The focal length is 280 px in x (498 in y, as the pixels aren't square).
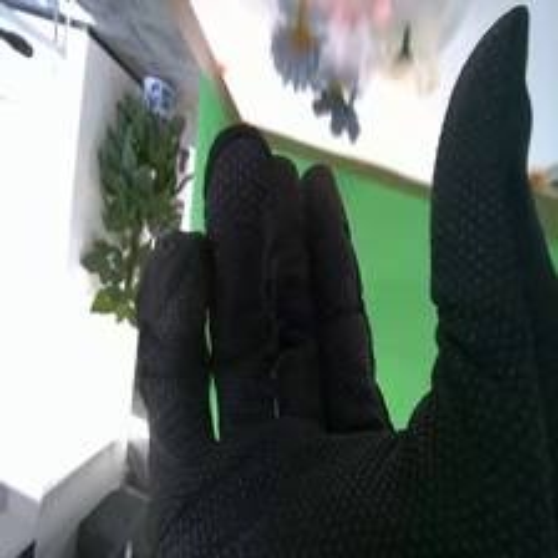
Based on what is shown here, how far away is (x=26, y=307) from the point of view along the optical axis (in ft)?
7.96

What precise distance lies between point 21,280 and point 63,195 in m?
0.53

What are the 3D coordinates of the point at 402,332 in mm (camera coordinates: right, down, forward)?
(442, 114, 1031)

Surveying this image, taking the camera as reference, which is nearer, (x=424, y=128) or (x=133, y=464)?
(x=424, y=128)

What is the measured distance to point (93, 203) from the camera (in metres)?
2.65

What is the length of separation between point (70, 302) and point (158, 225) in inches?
34.03

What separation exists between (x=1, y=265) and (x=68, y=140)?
777 mm

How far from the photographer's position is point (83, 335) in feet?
9.02

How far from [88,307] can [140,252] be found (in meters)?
0.57

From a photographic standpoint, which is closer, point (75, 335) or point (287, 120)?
point (287, 120)

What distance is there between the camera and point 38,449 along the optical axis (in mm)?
2540

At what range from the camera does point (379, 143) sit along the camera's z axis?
295mm

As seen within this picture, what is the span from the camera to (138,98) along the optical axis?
9.270 ft

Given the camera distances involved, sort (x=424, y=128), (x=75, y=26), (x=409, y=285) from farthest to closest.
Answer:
(x=75, y=26), (x=409, y=285), (x=424, y=128)

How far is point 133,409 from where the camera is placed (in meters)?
3.48

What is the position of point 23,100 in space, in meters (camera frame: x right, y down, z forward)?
(-2.082, -0.801, 2.255)

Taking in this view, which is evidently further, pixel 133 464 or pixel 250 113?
pixel 133 464

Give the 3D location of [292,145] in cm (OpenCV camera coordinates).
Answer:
(1.5, -9.9, 37.7)

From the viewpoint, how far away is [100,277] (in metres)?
2.75

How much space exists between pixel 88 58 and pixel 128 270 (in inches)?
44.23

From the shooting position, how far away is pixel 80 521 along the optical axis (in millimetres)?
2990

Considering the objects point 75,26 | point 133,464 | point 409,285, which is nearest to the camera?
point 409,285

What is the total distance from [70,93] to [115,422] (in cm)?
208.0
